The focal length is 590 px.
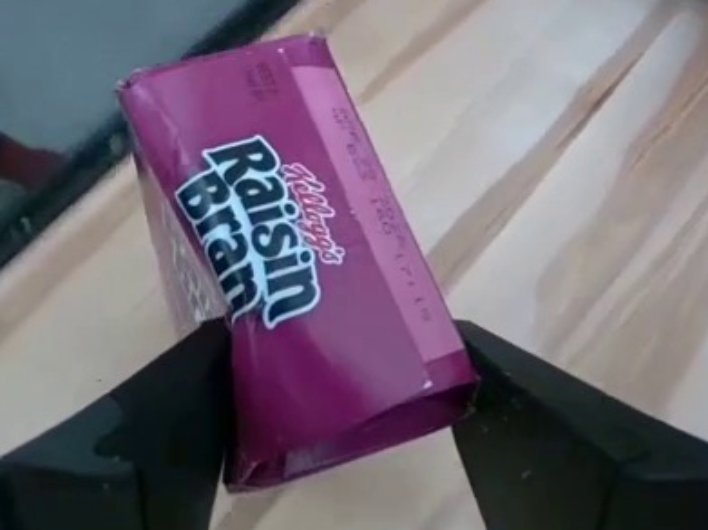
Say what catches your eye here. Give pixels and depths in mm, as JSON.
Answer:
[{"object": "purple raisin bran box", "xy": [303, 326], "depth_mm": 86}]

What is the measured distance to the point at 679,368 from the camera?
239mm

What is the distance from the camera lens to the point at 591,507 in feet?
0.22

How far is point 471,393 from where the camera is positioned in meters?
0.09

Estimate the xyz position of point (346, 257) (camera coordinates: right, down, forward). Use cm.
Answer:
(-0.1, -0.1, 9.1)

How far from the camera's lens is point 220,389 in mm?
87

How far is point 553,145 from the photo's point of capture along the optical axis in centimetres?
26.6

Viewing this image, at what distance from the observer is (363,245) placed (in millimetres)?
92

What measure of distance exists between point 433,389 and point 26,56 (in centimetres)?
128.6

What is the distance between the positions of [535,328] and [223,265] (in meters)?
0.17

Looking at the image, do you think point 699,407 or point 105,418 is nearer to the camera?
point 105,418

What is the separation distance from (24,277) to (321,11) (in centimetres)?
18.1

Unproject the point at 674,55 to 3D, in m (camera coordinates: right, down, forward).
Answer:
(0.148, -0.099, 0.290)

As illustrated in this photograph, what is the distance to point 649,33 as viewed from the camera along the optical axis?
293mm

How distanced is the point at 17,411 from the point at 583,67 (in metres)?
0.28

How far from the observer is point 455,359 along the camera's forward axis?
0.09m

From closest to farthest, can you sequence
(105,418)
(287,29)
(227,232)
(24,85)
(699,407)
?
(105,418), (227,232), (699,407), (287,29), (24,85)

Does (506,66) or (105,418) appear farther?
(506,66)
